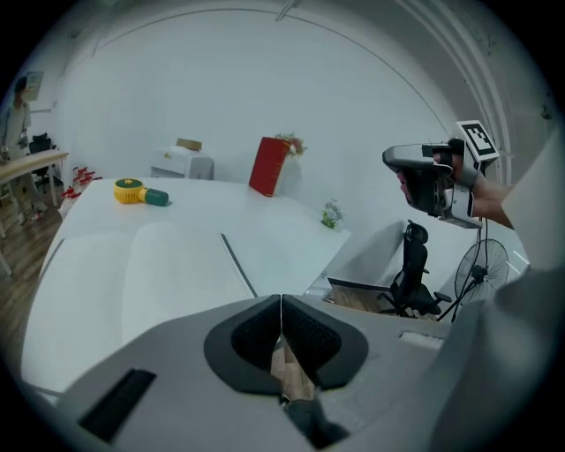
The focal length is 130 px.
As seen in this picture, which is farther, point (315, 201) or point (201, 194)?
point (315, 201)

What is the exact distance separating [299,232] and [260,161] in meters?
0.455

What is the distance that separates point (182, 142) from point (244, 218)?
2.356 feet

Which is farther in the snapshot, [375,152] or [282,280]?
[375,152]

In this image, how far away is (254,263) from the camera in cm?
22.8

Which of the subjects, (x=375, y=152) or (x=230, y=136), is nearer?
(x=230, y=136)

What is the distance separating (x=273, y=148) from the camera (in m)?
0.583

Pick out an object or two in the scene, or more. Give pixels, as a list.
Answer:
- open notebook (160, 274)

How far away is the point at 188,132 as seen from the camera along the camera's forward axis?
2.352 feet

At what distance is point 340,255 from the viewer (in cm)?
125.7

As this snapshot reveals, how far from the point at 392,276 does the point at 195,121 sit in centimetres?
270.6

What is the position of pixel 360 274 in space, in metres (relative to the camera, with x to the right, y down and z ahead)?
(0.927, 0.572, 1.411)

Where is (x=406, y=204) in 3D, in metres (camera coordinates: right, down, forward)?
(1.253, -0.228, 1.061)

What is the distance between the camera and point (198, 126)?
2.324ft

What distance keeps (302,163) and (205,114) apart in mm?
767

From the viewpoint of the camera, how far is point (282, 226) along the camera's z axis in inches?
16.07

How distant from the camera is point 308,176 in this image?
36.50 inches

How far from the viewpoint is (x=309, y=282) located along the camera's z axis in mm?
232
